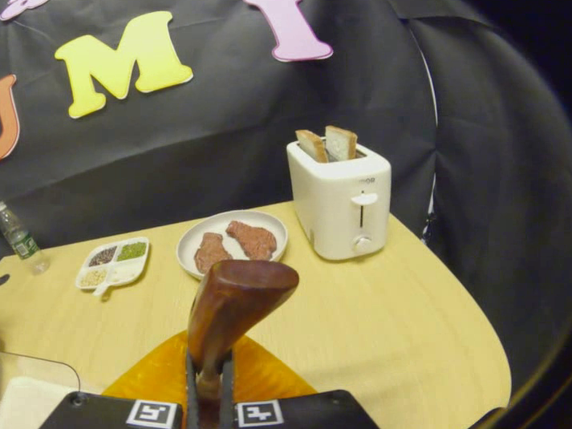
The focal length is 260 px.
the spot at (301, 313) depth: 30.1 cm
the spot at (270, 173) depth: 66.3 cm
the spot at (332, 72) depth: 59.8 cm
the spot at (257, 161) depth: 64.1 cm
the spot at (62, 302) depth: 30.6 cm
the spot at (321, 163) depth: 34.7 cm
